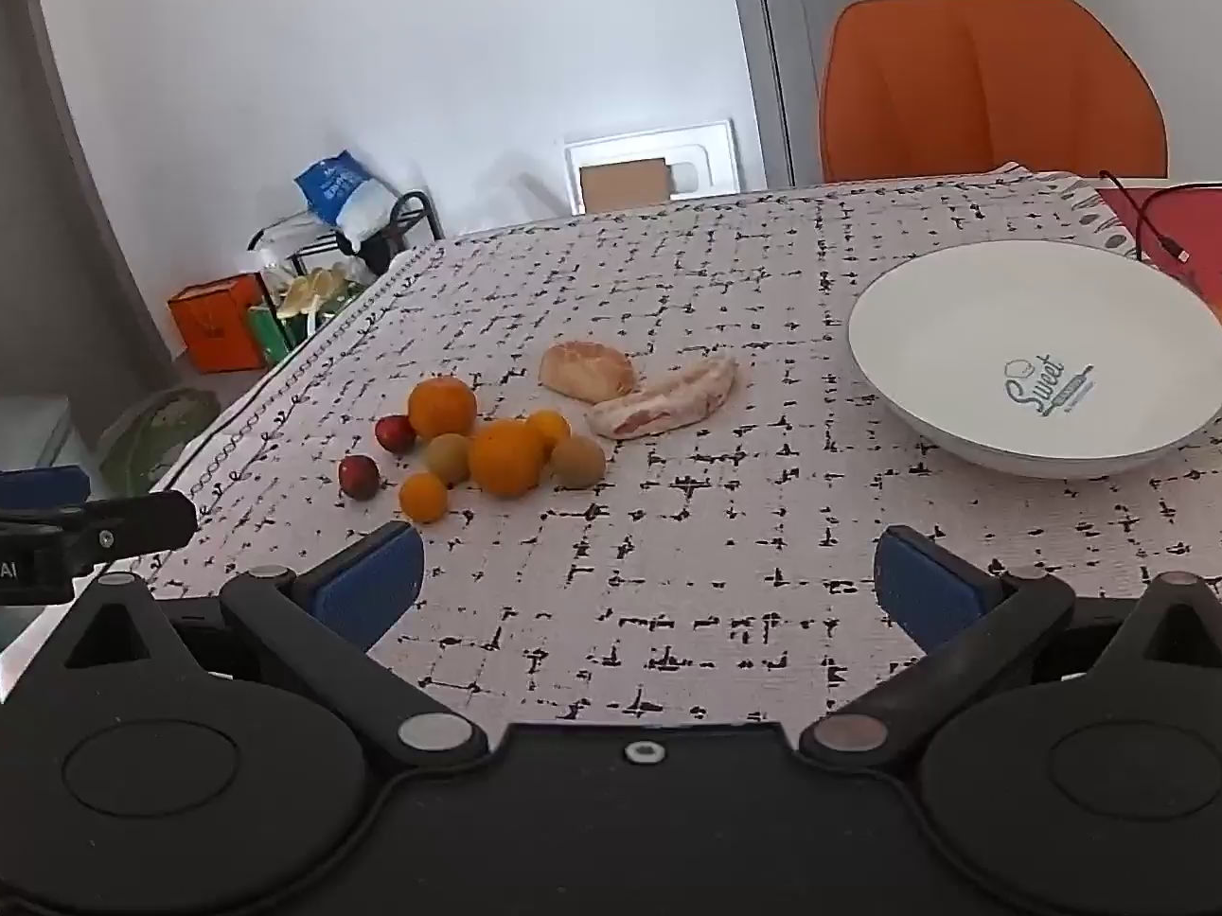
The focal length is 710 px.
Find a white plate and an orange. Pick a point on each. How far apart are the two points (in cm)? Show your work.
White plate: at (1032, 356), depth ≈ 34.4 cm
Orange: at (443, 407), depth ≈ 38.5 cm
Difference across the image ≈ 32.4 cm
Depth difference = 38.5 − 34.4 = 4.1 cm
Distance = √(difference across the image² + depth difference²) = √(32.4² + 4.1²) = 32.7 cm
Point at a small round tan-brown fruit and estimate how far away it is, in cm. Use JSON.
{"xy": [575, 459], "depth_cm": 33.7}
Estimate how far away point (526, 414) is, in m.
0.41
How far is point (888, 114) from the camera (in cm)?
77.5
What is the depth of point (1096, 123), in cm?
73.0
